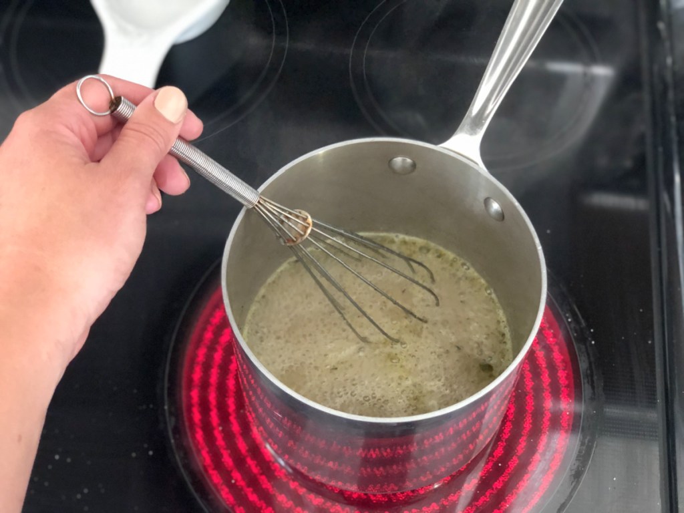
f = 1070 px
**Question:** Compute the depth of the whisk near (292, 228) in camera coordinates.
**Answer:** Roughly 50.2 centimeters.

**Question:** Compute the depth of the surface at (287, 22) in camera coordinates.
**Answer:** Roughly 62.2 centimeters.

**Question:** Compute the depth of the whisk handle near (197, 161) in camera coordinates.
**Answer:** Roughly 45.9 centimeters.

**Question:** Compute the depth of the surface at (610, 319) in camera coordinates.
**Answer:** Roughly 54.5 centimeters.

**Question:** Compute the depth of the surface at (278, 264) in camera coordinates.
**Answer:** Roughly 57.7 centimeters.

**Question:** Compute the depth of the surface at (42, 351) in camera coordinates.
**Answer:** Roughly 42.9 centimeters.

